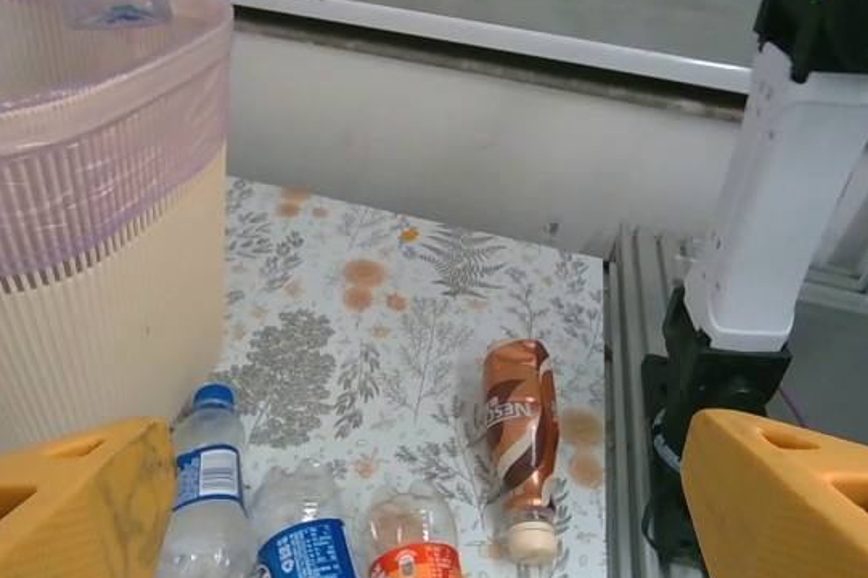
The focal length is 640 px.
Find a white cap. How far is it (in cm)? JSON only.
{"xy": [531, 538], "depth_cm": 41.7}
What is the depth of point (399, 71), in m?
0.822
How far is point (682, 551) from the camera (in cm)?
44.2
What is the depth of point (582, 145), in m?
0.817
